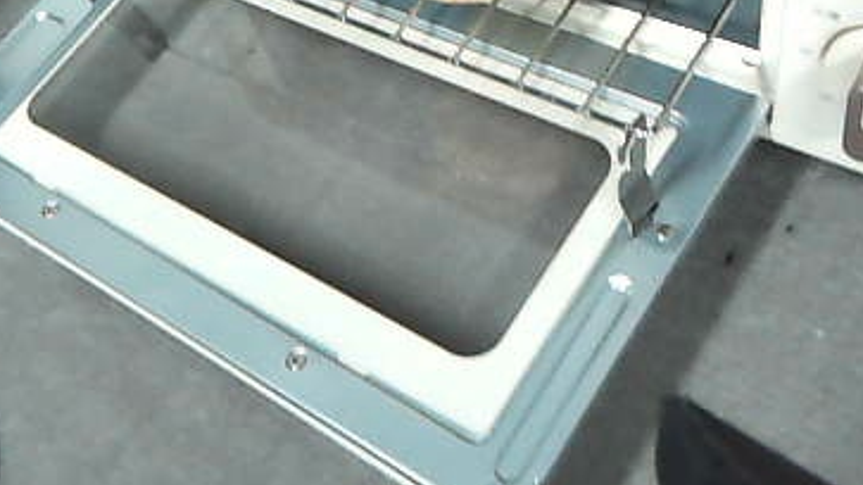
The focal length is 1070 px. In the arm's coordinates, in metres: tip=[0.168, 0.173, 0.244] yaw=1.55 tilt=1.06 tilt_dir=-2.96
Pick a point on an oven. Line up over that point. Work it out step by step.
Oven: at (412, 210)
Where the gripper would land: below the image
Error right in the image ≈ -0.037 m
Error up in the image ≈ 0.185 m
Image right, in the arm's axes = (cos(yaw), sin(yaw)) = (cos(1.55), sin(1.55)) = (0.021, 1.000)
Image up, in the arm's axes = (-sin(yaw), cos(yaw)) = (-1.000, 0.021)
Move = error right · image right + error up · image up = -0.037 · (0.021, 1.000) + 0.185 · (-1.000, 0.021) = (-0.186, -0.033) m
New position = tip + move = (0.168, 0.173) + (-0.186, -0.033) = (-0.018, 0.140) m
Distance to move = √((-0.186)² + (-0.033)²) = 0.189 m
Already lined up (within 0.02 m)? 0.189 ≥ 0.02, so no
